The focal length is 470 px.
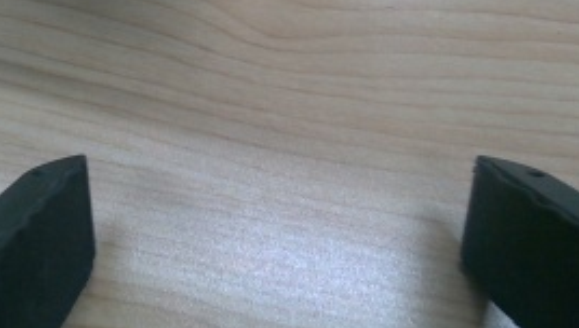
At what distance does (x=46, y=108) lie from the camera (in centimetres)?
11.5

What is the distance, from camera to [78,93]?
0.118 m

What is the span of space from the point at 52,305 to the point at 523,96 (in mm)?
121

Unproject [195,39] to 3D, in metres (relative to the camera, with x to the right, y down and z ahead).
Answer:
(-0.026, -0.035, 0.129)

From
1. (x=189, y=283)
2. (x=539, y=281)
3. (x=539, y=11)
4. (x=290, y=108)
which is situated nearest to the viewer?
(x=539, y=281)

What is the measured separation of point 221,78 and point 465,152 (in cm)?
6.4

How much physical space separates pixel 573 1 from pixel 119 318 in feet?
0.501

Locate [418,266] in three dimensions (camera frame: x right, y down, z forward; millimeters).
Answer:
(27, 22, 106)

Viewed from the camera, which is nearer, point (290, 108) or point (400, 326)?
point (400, 326)

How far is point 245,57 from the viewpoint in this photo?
12.8cm

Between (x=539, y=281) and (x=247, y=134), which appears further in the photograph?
(x=247, y=134)

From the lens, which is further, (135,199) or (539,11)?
(539,11)

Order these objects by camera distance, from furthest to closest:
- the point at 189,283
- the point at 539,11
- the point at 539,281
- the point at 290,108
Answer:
1. the point at 539,11
2. the point at 290,108
3. the point at 189,283
4. the point at 539,281

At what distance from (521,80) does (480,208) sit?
60 mm

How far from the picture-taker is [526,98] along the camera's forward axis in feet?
0.425

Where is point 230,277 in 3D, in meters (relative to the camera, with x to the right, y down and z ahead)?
(-0.013, 0.024, 0.100)

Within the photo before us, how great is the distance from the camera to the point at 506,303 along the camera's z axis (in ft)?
0.272

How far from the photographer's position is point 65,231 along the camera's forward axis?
0.243ft

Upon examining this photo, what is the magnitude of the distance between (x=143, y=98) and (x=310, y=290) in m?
0.063

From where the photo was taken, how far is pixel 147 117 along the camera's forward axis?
0.116m

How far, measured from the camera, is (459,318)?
102mm

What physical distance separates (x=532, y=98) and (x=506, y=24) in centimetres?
2.5

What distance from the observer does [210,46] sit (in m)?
0.128
